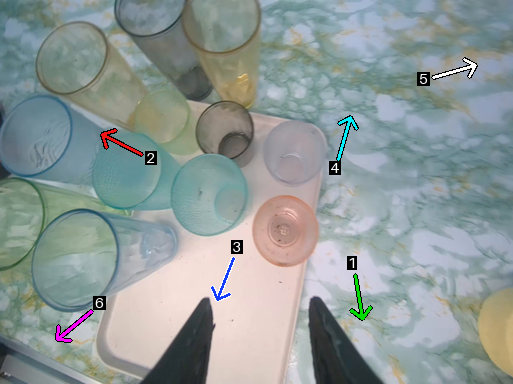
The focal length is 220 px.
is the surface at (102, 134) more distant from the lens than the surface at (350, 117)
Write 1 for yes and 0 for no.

0

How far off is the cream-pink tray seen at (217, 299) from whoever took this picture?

~31 cm

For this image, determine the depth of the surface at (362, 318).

~29 cm

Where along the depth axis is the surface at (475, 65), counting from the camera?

~33 cm

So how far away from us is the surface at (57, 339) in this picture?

~33 cm

